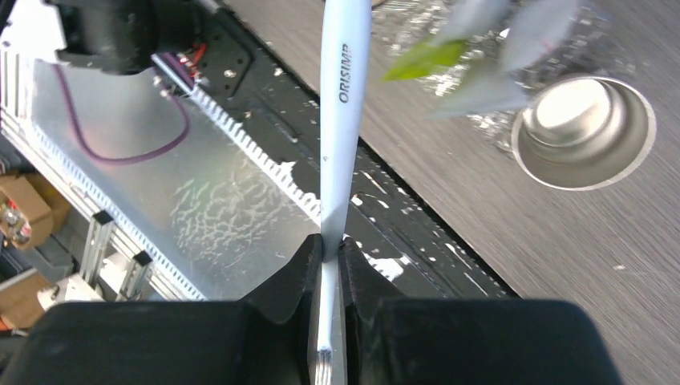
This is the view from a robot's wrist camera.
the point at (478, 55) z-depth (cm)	21.5
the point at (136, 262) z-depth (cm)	67.2
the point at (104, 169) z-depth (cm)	63.3
